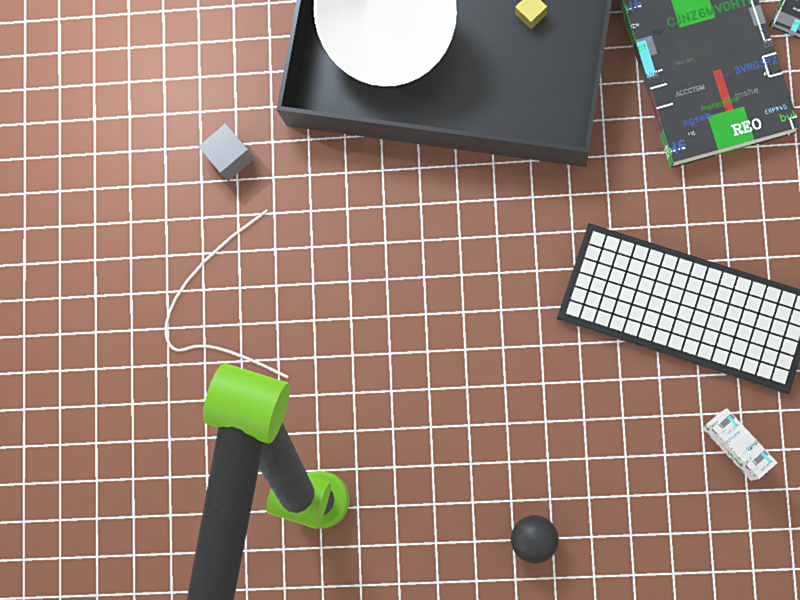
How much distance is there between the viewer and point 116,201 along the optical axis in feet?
6.055

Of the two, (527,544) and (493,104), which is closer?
(527,544)

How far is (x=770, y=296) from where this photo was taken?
1726 millimetres

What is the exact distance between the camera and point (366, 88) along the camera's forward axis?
183.3 centimetres

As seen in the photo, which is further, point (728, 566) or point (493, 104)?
point (493, 104)

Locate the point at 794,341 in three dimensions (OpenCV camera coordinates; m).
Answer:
(0.490, 0.052, 1.717)

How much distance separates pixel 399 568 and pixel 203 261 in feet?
1.551

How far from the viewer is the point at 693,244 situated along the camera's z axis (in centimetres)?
176.2

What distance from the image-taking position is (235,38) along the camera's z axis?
6.119 feet

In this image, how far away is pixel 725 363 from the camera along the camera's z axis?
5.647 feet

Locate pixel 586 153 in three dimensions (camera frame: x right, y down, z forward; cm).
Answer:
(23.3, -18.3, 172.5)

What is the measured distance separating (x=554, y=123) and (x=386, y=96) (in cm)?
22.4

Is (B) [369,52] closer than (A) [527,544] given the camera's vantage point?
No

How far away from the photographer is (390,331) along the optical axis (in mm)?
1782

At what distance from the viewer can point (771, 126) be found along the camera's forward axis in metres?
1.746

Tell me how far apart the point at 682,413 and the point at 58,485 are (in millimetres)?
805

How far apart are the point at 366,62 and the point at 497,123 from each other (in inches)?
7.43
